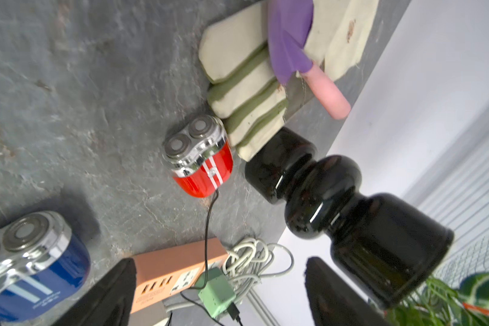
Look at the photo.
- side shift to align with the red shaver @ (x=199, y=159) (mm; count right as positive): -12
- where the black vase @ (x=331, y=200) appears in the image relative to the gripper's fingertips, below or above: above
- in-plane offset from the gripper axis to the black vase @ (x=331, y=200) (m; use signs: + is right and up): 0.115, -0.043
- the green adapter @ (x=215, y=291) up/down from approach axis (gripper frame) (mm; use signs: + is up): -186
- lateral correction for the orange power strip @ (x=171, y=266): left
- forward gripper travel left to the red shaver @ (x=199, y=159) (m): 0.073
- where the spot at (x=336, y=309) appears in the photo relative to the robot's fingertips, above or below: below
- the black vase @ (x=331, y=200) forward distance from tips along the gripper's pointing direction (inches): 3.9
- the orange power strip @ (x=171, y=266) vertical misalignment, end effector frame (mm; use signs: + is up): -124
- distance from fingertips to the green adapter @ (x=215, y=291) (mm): 211
